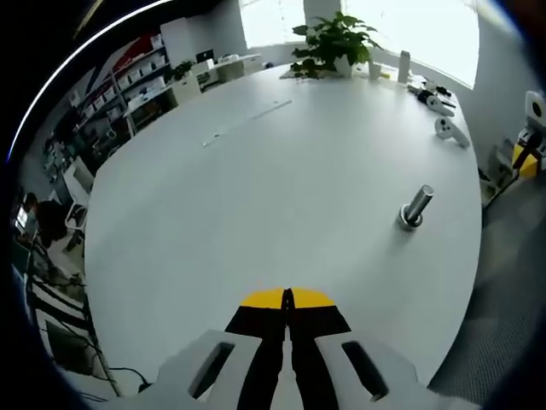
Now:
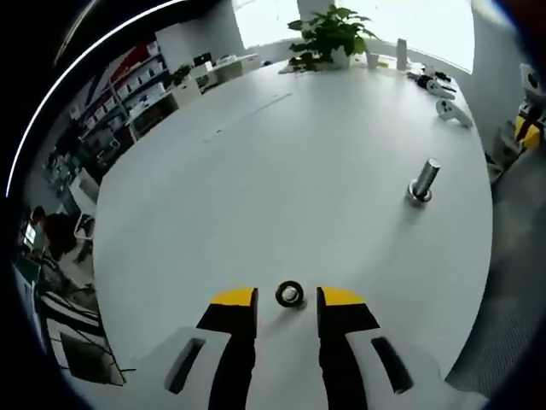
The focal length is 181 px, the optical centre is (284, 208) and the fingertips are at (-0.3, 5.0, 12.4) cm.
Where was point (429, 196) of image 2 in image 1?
[420, 221]
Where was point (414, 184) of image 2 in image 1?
[406, 209]
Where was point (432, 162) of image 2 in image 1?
[426, 190]
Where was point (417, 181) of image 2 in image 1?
[409, 206]
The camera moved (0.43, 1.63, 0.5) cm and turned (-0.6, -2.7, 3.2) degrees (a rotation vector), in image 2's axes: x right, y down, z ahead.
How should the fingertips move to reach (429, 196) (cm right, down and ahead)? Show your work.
In image 1: (420, 221)
Lens distortion: too large to triangulate
Depth by eye ≈ 17.7 cm
Right of the camera ≈ 18.8 cm
Down from the camera ≈ -1.4 cm
Offset = (right, down, depth) − fingertips = (18.8, -1.4, 17.7) − (-0.3, 5.0, 12.4) = (19.1, -6.4, 5.3) cm
Would the fingertips close on that exact spot? no
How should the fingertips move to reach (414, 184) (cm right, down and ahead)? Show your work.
In image 1: (406, 209)
Lens distortion: too large to triangulate
Depth by eye ≈ 19.0 cm
Right of the camera ≈ 17.0 cm
Down from the camera ≈ -3.0 cm
Offset = (right, down, depth) − fingertips = (17.0, -3.0, 19.0) − (-0.3, 5.0, 12.4) = (17.3, -8.0, 6.6) cm
Would the fingertips close on that exact spot? no
